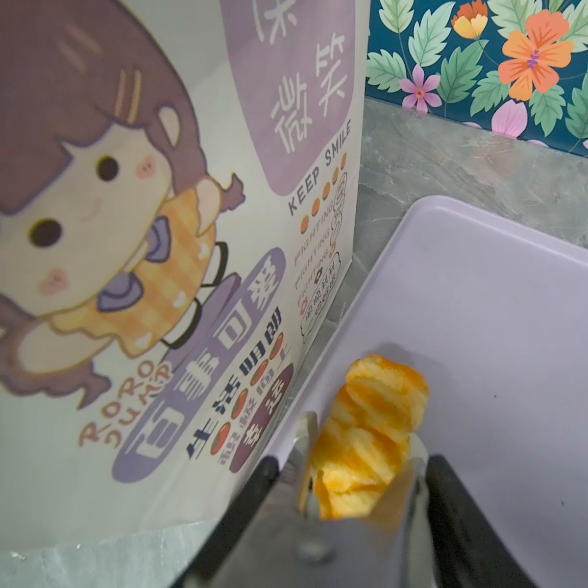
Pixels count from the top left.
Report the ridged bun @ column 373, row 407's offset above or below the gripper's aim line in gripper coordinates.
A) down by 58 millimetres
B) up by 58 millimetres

A

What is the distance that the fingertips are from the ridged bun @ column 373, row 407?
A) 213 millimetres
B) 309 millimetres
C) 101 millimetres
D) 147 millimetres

C

